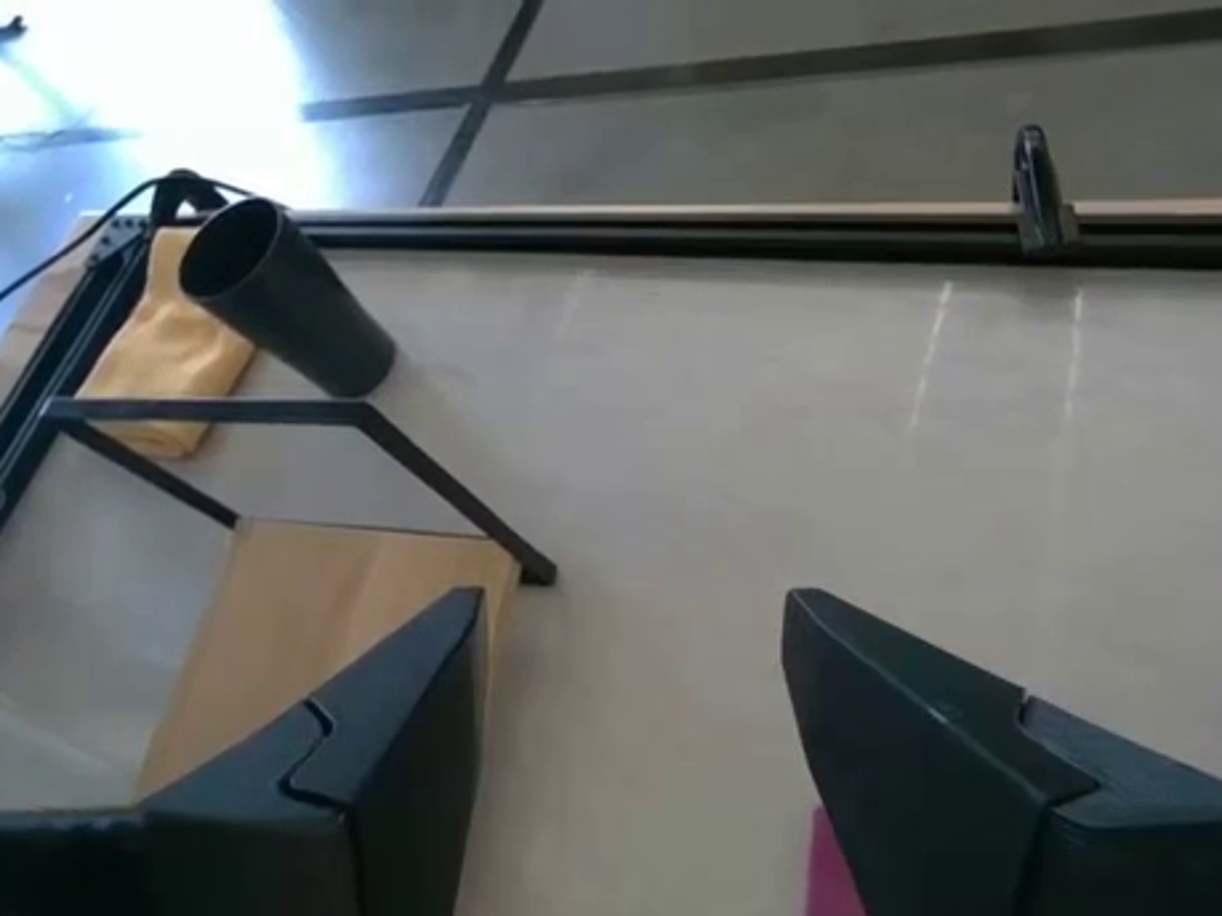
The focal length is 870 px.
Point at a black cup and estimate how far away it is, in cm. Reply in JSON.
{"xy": [256, 278], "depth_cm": 49.0}
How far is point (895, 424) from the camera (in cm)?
43.6
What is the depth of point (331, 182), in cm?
238.7
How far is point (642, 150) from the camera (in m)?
1.95
